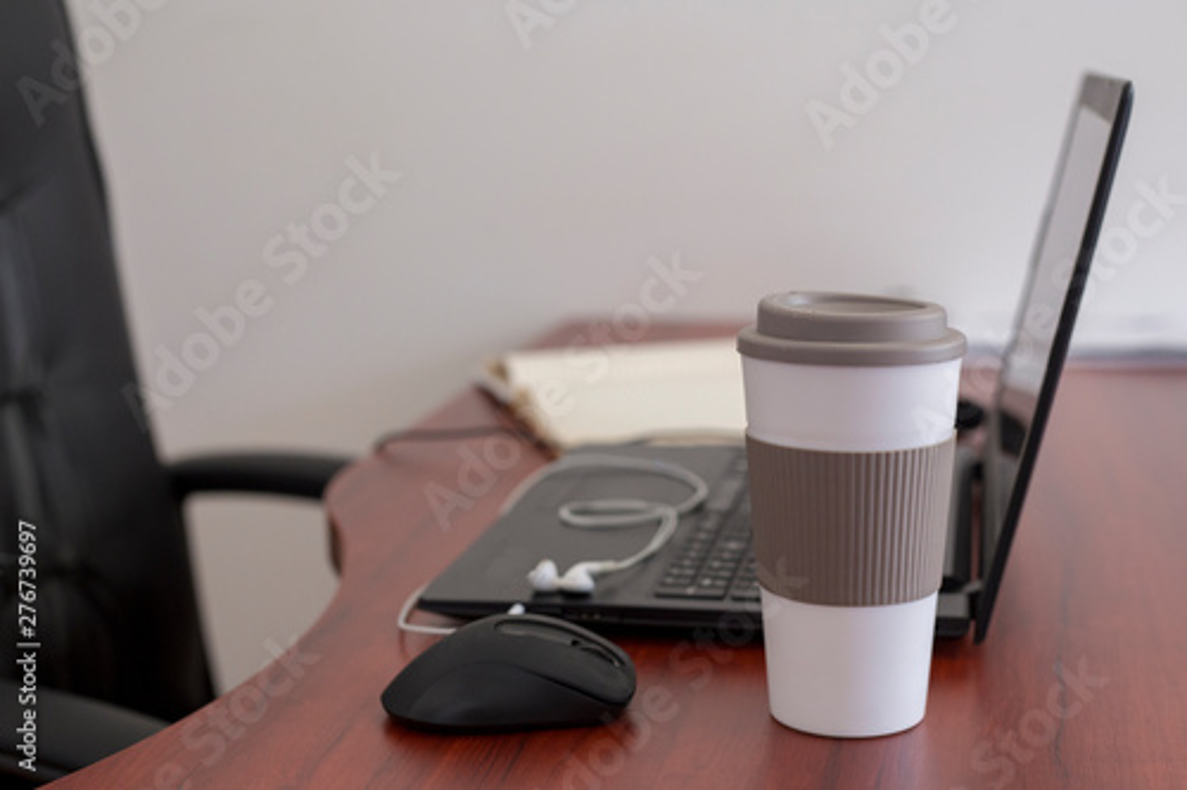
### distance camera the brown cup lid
0.742 meters

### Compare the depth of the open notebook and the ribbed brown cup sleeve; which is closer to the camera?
The ribbed brown cup sleeve

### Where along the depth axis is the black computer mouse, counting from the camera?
0.793 meters

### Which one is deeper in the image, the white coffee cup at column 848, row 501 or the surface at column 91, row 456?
The surface at column 91, row 456

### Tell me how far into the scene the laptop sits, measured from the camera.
1.023 meters

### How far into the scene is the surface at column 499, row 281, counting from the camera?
1.738 meters

